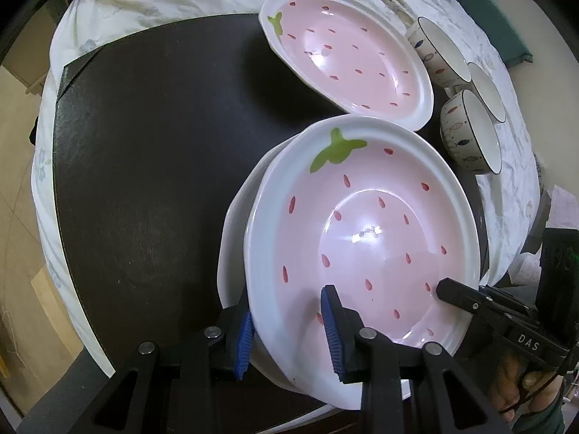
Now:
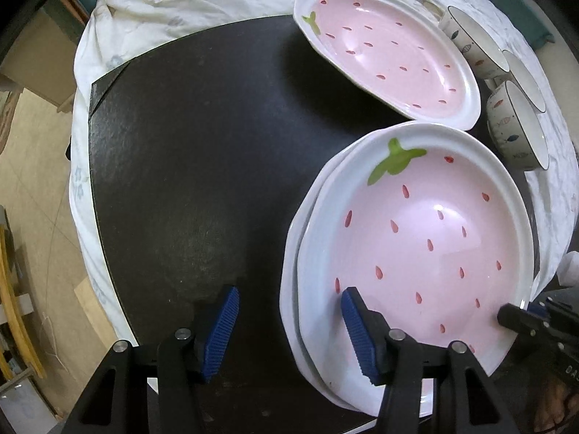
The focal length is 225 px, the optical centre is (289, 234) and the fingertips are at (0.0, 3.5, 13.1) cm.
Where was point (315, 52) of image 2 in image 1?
[271, 51]
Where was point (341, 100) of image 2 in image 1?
[292, 98]
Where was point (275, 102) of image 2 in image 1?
[229, 97]
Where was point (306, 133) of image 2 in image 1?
[254, 128]
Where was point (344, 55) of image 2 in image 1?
[301, 55]
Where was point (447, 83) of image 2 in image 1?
[401, 87]
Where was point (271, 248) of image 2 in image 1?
[213, 233]
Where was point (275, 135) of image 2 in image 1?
[226, 128]
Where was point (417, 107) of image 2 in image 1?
[366, 107]
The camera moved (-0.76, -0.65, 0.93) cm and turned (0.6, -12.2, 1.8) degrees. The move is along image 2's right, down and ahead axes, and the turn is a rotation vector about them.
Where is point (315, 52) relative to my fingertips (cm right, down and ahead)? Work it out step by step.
Same point in image 1: (271, 51)
Lens distortion: too large to triangulate
Depth by eye ≈ 14.0 cm
Right of the camera ≈ 2.1 cm
Down from the camera ≈ -15.0 cm
From the fingertips = (right, down, depth) - fingertips = (2.1, -15.0, 14.0) - (0.0, 3.5, 13.1) = (2.1, -18.5, 0.9) cm
Would the fingertips close on that exact spot? no
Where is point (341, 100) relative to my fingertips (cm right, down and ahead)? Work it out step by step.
Same point in image 1: (292, 98)
Lens distortion: too large to triangulate
Depth by eye ≈ 14.3 cm
Right of the camera ≈ 3.9 cm
Down from the camera ≈ -9.9 cm
From the fingertips = (right, down, depth) - fingertips = (3.9, -9.9, 14.3) - (0.0, 3.5, 13.1) = (3.9, -13.4, 1.2) cm
Would the fingertips close on that exact spot? no
